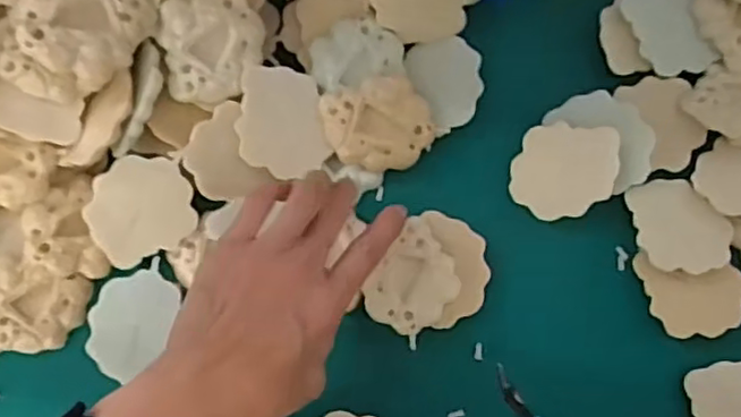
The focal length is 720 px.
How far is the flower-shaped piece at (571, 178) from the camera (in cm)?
43.6
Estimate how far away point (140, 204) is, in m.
0.424
